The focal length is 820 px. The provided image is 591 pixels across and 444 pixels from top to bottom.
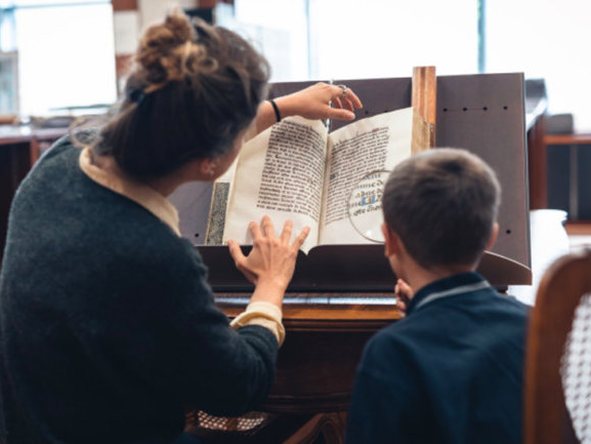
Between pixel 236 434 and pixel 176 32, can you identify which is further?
pixel 236 434

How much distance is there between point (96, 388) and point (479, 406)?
1.62 ft

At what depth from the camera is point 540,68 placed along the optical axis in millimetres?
6718

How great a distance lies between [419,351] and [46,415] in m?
0.52

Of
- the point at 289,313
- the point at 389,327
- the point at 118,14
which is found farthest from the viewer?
the point at 118,14

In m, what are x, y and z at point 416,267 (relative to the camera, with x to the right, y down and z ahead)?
(0.16, 0.06, 1.08)

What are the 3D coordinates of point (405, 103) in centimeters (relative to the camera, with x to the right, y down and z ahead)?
(21, -23, 156)

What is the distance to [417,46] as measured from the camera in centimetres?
685

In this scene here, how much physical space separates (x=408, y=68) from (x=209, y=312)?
6.16 m

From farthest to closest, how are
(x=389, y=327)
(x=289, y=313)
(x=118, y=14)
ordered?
1. (x=118, y=14)
2. (x=289, y=313)
3. (x=389, y=327)

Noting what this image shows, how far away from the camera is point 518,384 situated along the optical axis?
943mm

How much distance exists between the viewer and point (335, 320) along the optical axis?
4.21ft

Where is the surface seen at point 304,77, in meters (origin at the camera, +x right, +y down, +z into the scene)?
(0.08, -1.25, 7.10)

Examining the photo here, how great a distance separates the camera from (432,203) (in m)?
1.03

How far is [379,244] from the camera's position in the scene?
1.33m

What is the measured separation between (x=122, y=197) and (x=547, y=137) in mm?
5512

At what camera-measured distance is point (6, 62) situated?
4.22 metres

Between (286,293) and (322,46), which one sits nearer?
(286,293)

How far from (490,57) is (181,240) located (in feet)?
20.1

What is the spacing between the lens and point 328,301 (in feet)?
4.51

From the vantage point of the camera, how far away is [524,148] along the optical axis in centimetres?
149

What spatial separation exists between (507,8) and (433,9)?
589 millimetres

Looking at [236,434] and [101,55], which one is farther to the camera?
[101,55]
